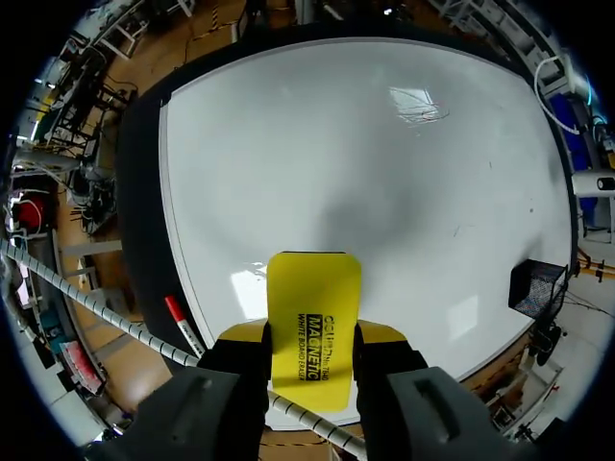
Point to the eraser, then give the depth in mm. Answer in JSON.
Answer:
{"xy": [314, 318], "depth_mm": 92}

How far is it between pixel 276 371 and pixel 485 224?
0.954ft

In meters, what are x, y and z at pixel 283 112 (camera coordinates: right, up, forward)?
(-0.033, 0.141, 0.202)

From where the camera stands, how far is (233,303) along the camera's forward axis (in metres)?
0.214

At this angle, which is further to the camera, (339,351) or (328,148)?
(328,148)

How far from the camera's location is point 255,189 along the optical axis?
0.679 ft

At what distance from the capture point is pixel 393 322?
8.26 inches

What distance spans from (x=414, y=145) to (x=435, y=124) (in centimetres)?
5.4

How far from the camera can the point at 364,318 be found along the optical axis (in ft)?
0.690

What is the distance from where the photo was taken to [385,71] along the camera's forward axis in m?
0.194

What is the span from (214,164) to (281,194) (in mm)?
91

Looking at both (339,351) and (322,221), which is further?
(322,221)

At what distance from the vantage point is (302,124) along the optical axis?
7.95 inches

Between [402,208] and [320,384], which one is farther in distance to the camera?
[402,208]

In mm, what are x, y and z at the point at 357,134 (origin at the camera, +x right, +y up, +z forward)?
(50, 111, 201)

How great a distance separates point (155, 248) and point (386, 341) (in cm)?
28.8

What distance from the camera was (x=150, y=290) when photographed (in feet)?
0.730

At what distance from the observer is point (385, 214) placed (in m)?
0.204
